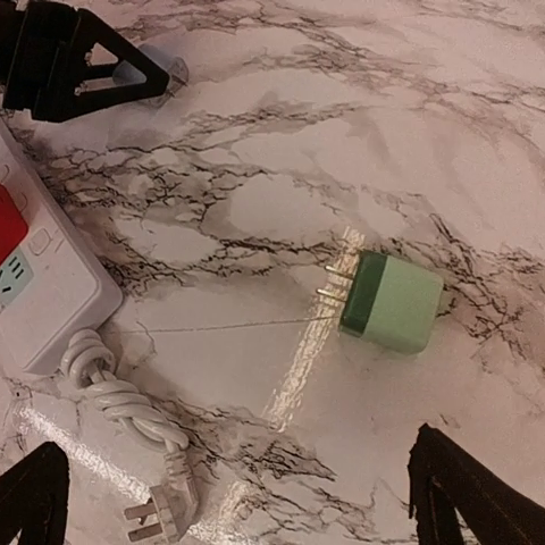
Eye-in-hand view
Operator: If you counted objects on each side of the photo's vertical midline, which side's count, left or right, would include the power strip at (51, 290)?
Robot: left
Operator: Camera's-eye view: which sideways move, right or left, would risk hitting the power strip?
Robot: left
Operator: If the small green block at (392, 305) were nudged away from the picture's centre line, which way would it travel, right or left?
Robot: right
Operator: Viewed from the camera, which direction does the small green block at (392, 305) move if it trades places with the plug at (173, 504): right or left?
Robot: left
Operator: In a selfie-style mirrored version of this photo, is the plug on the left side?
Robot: no
